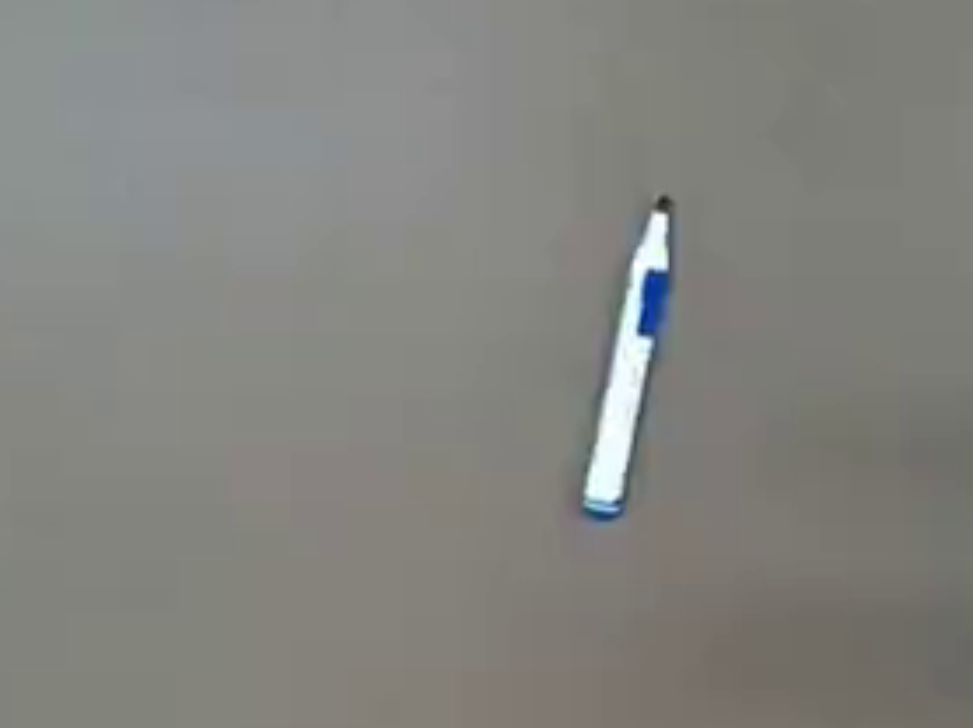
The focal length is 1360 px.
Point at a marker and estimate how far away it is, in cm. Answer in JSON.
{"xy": [624, 362], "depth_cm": 57.0}
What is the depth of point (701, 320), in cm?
57.4
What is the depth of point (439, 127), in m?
0.569
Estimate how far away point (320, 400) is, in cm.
58.9
